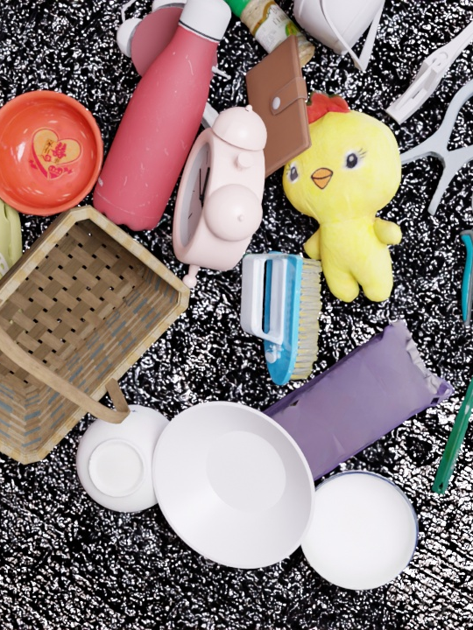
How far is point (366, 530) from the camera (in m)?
0.792
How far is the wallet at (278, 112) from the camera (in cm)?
80.3
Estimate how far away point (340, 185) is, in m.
0.753
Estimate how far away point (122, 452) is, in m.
0.816
